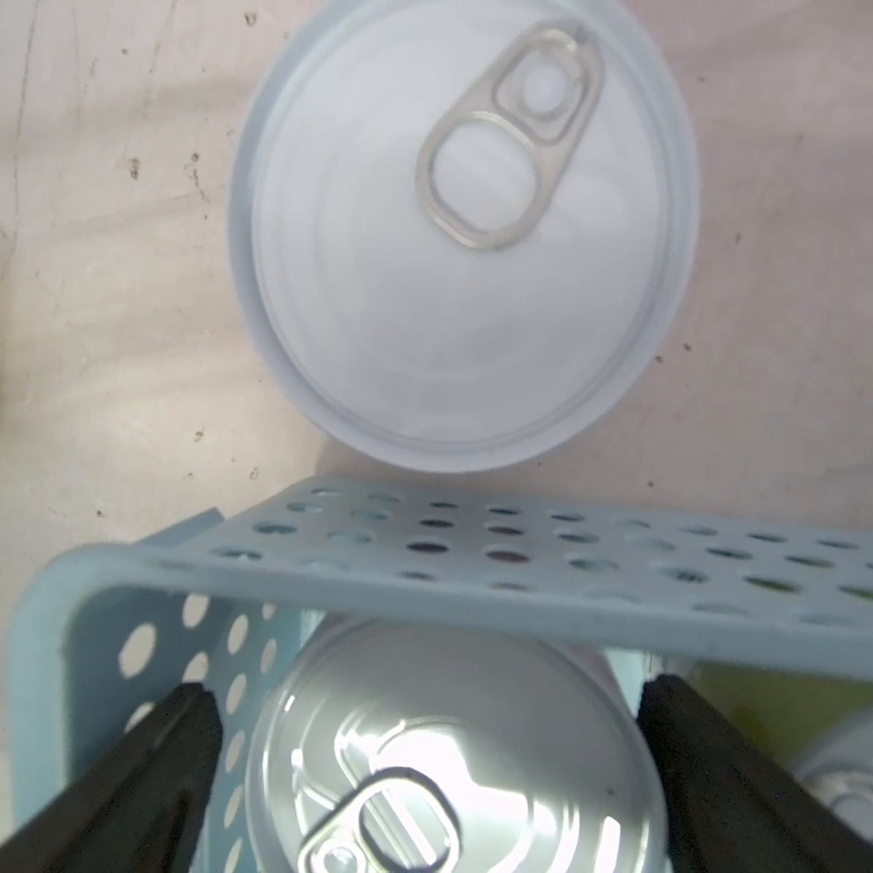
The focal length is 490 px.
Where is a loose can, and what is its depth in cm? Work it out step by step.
Pixel: (463, 228)
Edge pixels: (230, 236), (695, 236)
Apparent size = 695 − 230 = 465 px
Physical size ≈ 7.6 cm
Depth = focal length × physical size ÷ apparent size = 490 × 7.6 ÷ 465 = 8.0 cm
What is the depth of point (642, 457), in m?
0.137
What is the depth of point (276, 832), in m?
0.095
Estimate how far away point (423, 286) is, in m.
0.082
